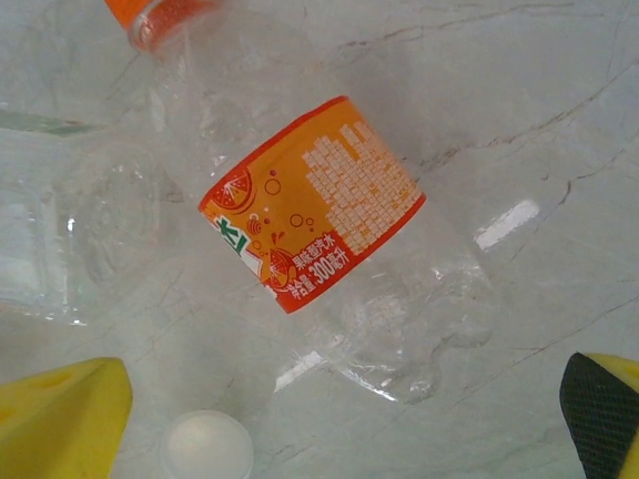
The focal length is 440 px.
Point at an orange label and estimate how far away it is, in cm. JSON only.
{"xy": [307, 206], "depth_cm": 11.5}
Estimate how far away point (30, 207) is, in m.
0.122
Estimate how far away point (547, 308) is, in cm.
18.1
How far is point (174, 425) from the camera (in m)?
0.185
